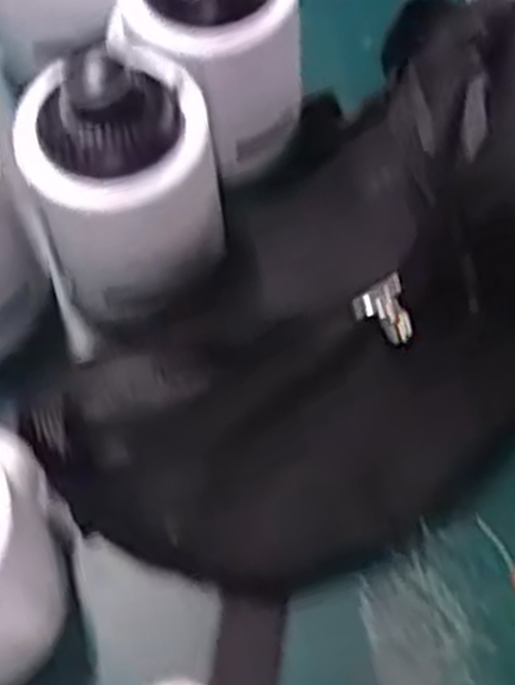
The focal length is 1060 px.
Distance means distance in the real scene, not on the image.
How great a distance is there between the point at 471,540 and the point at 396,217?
5.57 inches

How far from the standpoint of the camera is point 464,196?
0.412 meters

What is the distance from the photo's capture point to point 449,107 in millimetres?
431

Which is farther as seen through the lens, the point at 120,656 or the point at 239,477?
the point at 120,656

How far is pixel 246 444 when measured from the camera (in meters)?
0.398

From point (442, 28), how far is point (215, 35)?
0.375 ft

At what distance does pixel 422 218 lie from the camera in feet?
1.344

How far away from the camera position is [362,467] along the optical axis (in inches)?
16.16

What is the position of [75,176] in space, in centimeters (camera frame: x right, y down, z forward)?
(-6.7, -6.1, 38.6)

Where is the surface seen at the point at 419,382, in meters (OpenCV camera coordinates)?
(0.064, 0.015, 0.419)

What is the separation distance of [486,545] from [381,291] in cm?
10.7

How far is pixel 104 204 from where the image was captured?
0.388 m

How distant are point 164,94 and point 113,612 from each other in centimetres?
23.7

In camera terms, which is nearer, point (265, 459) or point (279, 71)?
point (265, 459)

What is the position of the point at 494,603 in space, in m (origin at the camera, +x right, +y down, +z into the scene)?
(0.090, 0.100, 0.410)

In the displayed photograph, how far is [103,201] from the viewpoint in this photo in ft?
1.271

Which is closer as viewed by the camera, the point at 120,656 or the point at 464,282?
the point at 464,282

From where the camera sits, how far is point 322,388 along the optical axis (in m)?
0.408

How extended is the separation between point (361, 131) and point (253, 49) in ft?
0.225

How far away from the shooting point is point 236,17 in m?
0.420
